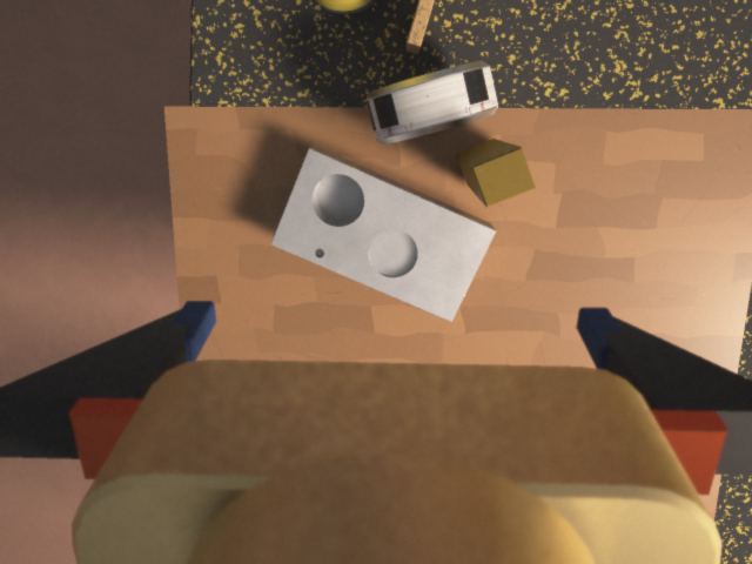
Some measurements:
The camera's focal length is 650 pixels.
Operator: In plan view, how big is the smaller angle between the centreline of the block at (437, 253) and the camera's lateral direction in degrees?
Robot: 23
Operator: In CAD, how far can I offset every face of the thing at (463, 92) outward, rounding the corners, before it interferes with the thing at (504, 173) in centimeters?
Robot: 1.9
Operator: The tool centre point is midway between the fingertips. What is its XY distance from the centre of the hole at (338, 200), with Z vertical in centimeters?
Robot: 4.5
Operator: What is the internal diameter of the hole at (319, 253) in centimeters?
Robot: 0.7
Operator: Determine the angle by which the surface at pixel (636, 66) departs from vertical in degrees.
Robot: 90
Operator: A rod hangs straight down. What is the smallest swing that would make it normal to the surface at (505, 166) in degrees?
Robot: 0
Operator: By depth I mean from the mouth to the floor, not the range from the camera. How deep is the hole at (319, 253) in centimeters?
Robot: 0.6
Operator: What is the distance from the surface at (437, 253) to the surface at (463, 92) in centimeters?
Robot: 12.1
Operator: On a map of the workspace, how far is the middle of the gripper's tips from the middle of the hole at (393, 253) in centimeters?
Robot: 4.8
